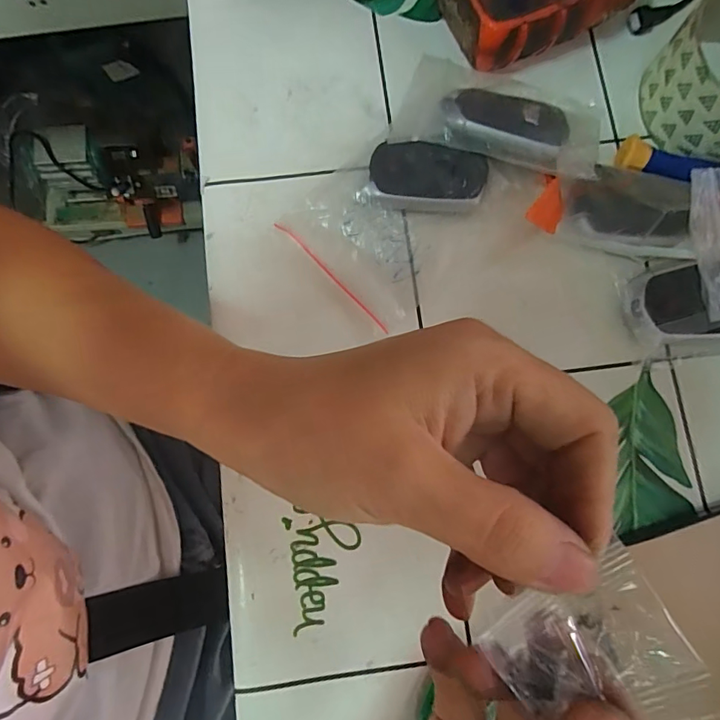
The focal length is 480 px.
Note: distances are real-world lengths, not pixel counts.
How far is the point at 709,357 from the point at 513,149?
0.14 metres

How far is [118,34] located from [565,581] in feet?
3.07

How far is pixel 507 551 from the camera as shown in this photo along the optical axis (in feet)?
0.36

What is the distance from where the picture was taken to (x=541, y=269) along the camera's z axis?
0.805 feet

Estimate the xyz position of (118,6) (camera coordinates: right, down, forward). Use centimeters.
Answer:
(-25.8, -37.8, 51.3)

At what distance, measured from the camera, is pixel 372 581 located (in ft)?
0.71

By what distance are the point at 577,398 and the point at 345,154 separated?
18.5 cm

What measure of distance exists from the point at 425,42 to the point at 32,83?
0.87 meters

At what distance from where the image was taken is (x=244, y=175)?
252 millimetres

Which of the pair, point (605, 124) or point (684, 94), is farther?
point (605, 124)

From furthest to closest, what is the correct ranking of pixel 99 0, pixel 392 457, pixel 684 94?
pixel 99 0 → pixel 684 94 → pixel 392 457

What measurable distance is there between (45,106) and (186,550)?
0.91m

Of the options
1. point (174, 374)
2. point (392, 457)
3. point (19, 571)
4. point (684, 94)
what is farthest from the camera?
point (684, 94)

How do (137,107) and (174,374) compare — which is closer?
(174,374)

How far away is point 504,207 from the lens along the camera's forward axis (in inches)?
9.54

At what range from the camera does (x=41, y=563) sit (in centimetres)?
20.4

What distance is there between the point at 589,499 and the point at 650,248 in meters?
0.17

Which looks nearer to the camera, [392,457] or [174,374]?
[392,457]

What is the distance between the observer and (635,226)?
8.98 inches

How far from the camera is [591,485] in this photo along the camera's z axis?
4.67 inches

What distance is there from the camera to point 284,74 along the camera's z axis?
0.26 meters

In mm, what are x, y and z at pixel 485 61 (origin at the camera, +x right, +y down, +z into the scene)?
(65, -153, 247)

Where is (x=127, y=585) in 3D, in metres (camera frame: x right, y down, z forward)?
(-0.136, 0.132, 0.281)
